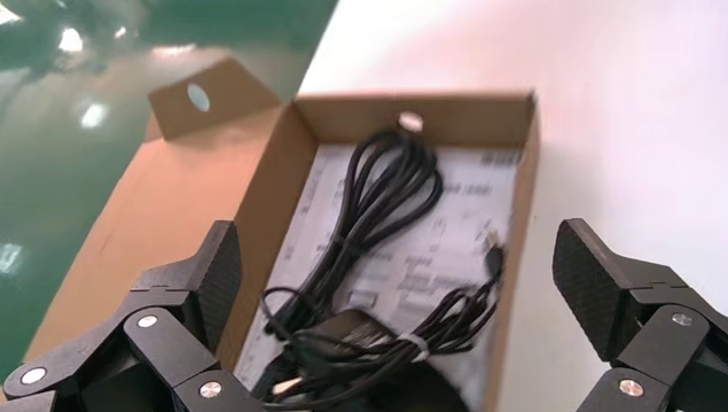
**Question:** Pick the farther one: the box near x=518, y=209 or the black mouse near x=396, y=391.
(A) the box
(B) the black mouse
**Answer:** A

**Question:** is the camera less than 0.5m away from the point at x=314, y=389
(A) Yes
(B) No
**Answer:** A

**Question:** Tell me the distance from the viewpoint to the point at x=666, y=242.
(A) 0.283m
(B) 0.073m
(C) 0.144m
(D) 0.037m
**Answer:** A

**Question:** What depth does the camera see the point at x=704, y=65 at?
(A) 0.179m
(B) 0.330m
**Answer:** B

**Question:** Range to the point at x=522, y=409?
(A) 0.578m
(B) 0.267m
**Answer:** B

**Question:** What's the range from the camera to the point at x=402, y=101?
(A) 0.211m
(B) 0.346m
(C) 0.129m
**Answer:** B

